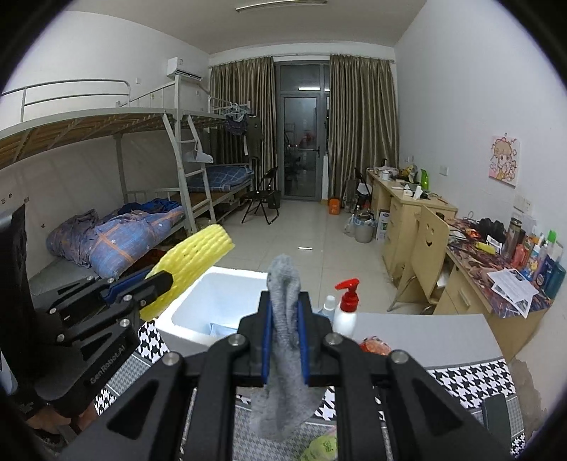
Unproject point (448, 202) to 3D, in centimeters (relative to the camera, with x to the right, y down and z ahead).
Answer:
(153.9, -36.7, 157.5)

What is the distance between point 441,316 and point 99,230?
177.3cm

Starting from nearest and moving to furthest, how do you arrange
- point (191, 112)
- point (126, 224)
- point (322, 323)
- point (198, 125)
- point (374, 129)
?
point (322, 323) < point (126, 224) < point (191, 112) < point (198, 125) < point (374, 129)

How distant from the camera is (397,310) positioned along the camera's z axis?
143.7 centimetres

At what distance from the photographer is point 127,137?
1.872 metres

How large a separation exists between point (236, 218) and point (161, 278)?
3.126 m

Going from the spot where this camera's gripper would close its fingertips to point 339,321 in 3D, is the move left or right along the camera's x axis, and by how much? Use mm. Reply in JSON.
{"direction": "right", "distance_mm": 85}

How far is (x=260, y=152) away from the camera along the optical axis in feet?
11.469

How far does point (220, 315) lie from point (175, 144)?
162.9cm

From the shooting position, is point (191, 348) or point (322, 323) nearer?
point (322, 323)

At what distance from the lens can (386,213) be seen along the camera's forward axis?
7.600ft

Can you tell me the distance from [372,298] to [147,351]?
1.624 meters

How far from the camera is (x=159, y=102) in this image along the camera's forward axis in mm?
2188

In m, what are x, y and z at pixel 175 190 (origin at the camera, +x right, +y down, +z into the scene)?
(-1.027, -0.489, 1.852)

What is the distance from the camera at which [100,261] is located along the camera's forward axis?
3.127ft

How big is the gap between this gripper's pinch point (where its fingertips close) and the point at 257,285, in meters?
0.255

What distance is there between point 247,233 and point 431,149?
2459 mm

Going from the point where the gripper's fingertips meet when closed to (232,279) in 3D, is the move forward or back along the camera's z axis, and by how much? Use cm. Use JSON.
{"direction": "forward", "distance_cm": 25.4}

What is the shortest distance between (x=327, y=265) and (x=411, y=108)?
8.301 feet

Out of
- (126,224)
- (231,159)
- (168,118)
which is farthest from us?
(231,159)

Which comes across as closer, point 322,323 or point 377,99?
point 322,323

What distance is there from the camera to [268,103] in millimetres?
3163

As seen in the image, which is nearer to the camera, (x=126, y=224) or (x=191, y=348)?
(x=191, y=348)

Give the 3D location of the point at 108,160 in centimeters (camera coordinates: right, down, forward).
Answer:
(-193.7, -90.3, 169.7)

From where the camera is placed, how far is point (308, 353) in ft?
0.245

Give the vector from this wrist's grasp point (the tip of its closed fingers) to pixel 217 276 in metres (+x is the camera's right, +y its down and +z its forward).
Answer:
(-0.124, 0.028, 0.257)

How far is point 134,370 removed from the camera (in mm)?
315
